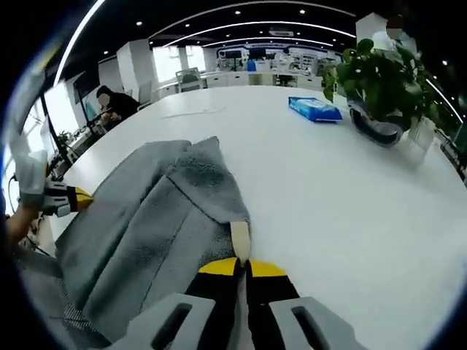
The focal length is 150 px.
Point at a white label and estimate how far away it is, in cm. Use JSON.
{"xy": [240, 238], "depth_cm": 12.3}
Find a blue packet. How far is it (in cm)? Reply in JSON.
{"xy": [314, 109], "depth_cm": 34.0}
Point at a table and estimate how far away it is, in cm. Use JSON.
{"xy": [350, 211], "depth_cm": 15.4}
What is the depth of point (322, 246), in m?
0.131
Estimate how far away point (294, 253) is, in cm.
13.2
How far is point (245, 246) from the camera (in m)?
0.119
